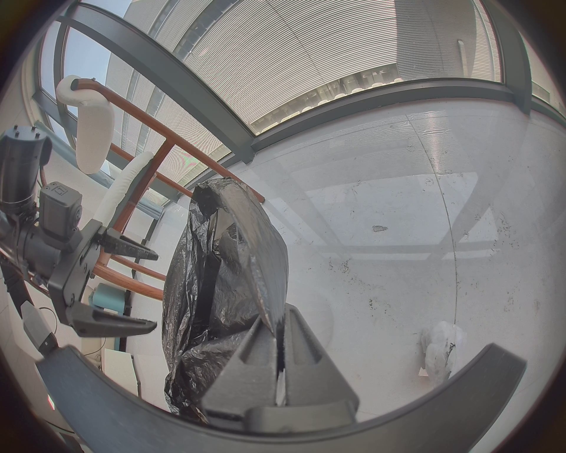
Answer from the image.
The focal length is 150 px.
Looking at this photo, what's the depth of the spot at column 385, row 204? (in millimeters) approximately 325 mm
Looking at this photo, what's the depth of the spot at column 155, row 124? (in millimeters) approximately 289 mm
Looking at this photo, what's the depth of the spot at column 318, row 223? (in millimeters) approximately 417 mm
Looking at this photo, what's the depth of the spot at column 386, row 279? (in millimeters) approximately 261 mm
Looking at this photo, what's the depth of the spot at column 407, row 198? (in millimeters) approximately 295 mm
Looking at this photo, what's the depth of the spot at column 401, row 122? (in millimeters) approximately 377 mm
